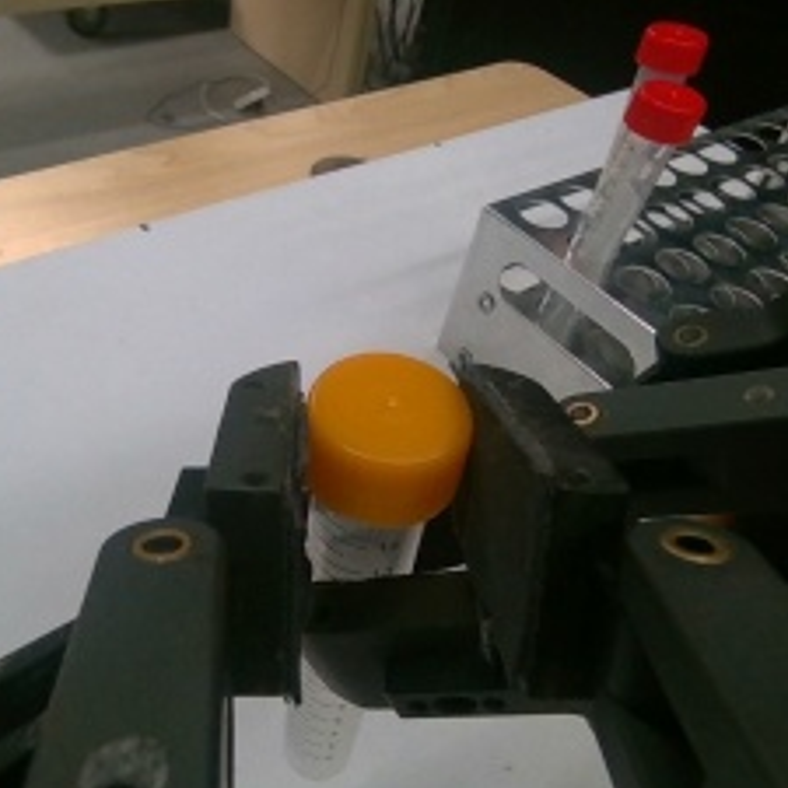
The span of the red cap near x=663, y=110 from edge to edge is 2 cm.
